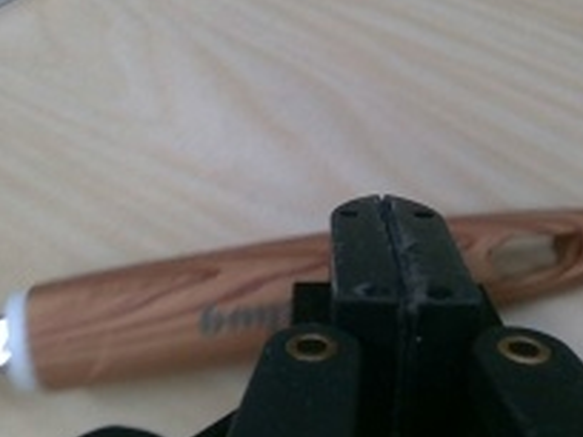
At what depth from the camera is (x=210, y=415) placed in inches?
5.17

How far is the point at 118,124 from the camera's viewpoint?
0.540 feet

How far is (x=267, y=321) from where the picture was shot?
120mm

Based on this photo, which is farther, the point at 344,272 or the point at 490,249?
the point at 490,249

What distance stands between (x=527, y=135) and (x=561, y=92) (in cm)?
1.8

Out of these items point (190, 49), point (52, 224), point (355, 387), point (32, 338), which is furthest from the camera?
point (190, 49)

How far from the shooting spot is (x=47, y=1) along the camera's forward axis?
0.607ft

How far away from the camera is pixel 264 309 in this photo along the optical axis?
12.0cm

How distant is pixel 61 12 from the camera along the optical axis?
18.3cm

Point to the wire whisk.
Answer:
[287,298]

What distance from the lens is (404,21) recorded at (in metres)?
0.176

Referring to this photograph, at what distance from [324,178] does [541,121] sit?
0.194 ft

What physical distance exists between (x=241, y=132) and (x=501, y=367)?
109 millimetres

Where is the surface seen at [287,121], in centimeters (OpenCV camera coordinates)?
(-0.1, -2.6, 16.3)

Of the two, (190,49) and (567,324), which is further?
(190,49)

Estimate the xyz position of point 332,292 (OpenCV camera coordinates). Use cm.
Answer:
(0.5, 0.9, 7.8)

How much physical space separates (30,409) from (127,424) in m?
0.021

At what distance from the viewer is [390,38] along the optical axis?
17.3 centimetres
